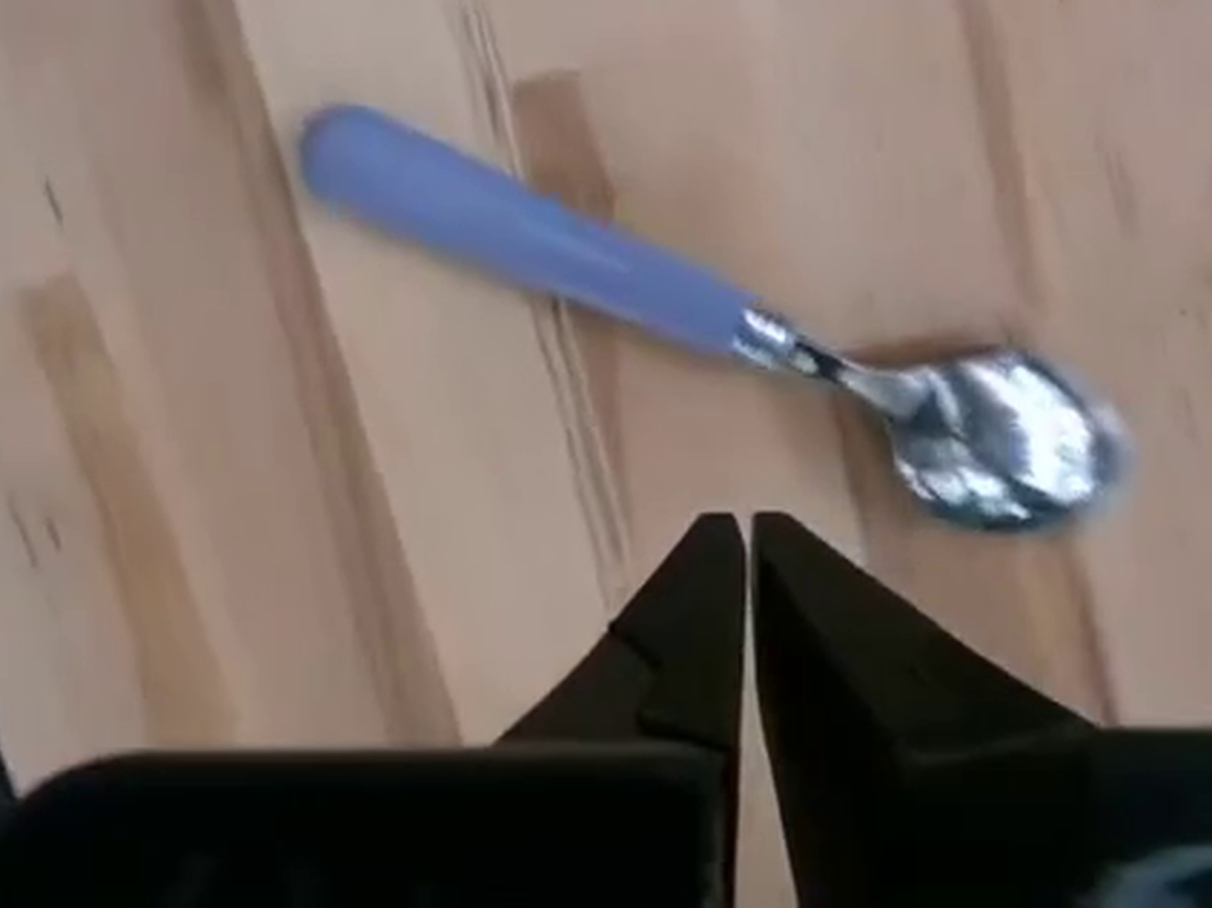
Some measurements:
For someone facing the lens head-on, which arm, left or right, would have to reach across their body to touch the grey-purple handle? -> left
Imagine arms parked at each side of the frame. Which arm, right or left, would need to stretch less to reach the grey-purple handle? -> left
